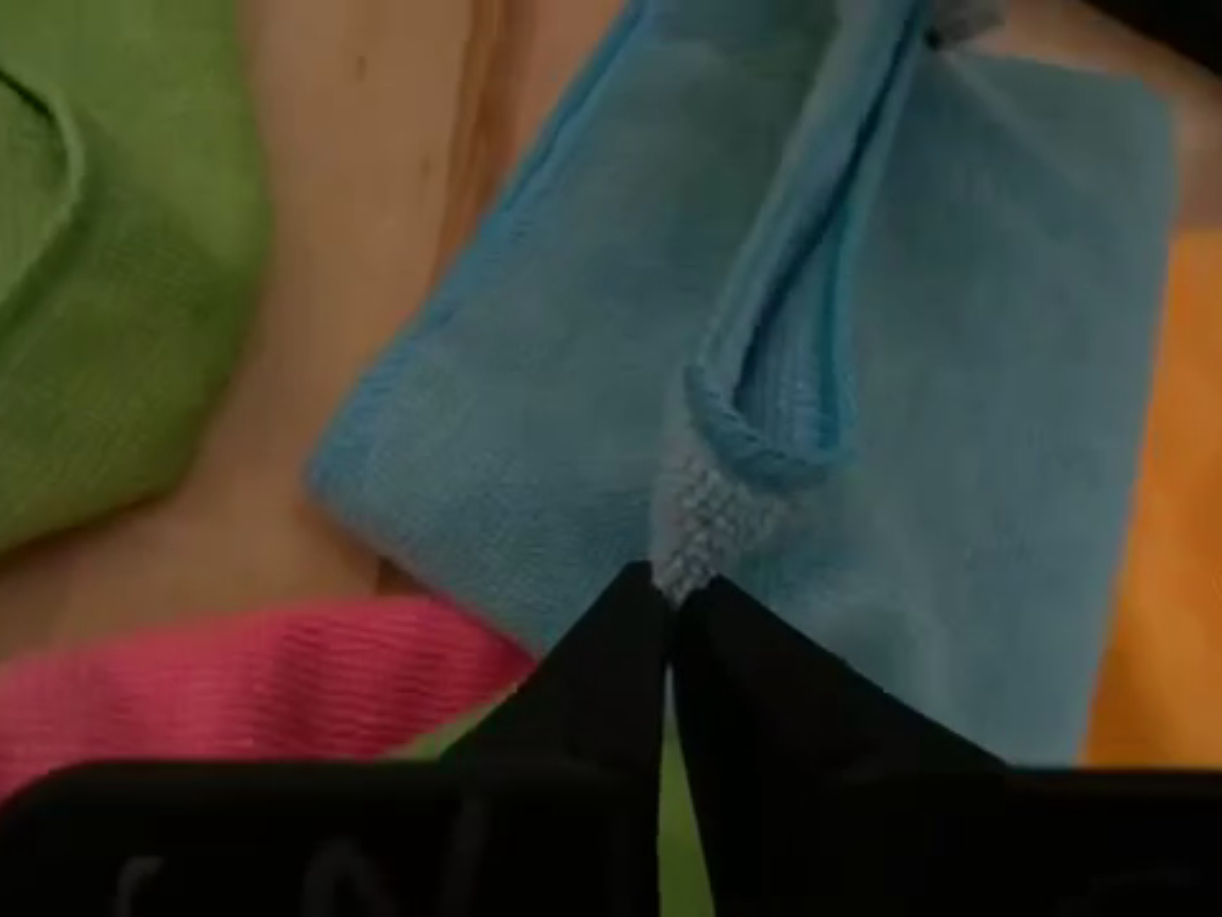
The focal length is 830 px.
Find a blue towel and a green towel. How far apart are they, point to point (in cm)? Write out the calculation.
Blue towel: pixel (635, 380), depth: about 15.0 cm
Green towel: pixel (24, 189), depth: about 11.2 cm
Offset across the image: about 8.8 cm
Depth offset = 15.0 - 11.2 = 3.8 cm
Straight-line distance = sqrt(offset across the image^2 + depth offset^2) = sqrt(8.8^2 + 3.8^2) = 9.6 cm
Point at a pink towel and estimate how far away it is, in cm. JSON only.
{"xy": [306, 683], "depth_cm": 11.4}
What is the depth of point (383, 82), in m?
0.17
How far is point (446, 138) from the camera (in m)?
0.17
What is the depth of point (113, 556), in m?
0.13
